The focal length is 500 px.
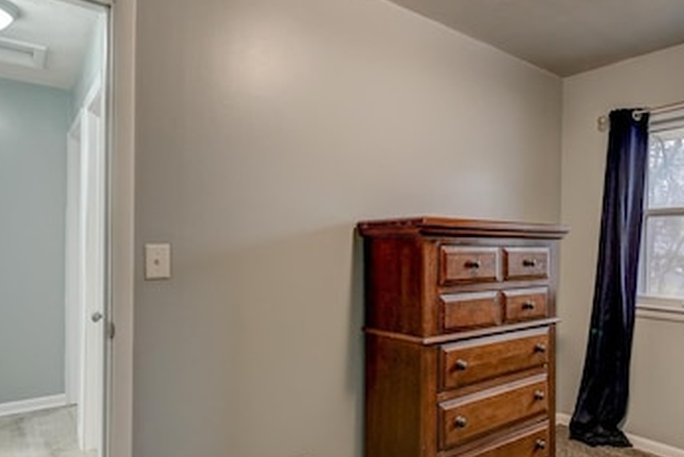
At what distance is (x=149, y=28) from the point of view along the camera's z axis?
74.2 inches

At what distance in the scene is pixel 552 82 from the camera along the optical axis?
3.22m

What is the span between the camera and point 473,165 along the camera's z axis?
2763 mm

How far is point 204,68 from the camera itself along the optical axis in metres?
1.98

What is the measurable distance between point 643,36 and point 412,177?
60.3 inches

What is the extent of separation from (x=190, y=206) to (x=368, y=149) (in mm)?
834

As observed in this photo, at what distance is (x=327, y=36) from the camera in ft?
7.39

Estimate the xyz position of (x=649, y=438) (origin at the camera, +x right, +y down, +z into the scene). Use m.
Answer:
(1.84, 1.25, 2.66)

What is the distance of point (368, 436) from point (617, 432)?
5.43 feet

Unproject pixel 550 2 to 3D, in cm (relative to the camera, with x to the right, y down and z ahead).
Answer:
(101, -108, 232)

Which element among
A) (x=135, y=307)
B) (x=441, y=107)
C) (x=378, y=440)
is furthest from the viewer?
(x=441, y=107)

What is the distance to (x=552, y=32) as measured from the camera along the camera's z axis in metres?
2.64

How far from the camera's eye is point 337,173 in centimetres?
225

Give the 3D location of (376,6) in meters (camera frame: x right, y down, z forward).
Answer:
(0.19, -1.02, 2.40)

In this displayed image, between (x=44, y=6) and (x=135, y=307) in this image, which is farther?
(x=44, y=6)

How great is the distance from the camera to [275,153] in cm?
211

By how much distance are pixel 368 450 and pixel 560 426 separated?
1.61m

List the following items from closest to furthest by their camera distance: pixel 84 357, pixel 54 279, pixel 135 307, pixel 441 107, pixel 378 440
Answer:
1. pixel 135 307
2. pixel 378 440
3. pixel 441 107
4. pixel 84 357
5. pixel 54 279

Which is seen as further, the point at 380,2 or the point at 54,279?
the point at 54,279

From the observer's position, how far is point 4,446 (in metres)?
3.38

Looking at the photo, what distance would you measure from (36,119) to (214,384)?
10.2 ft

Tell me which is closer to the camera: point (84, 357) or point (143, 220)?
point (143, 220)

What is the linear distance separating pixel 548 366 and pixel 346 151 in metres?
1.43
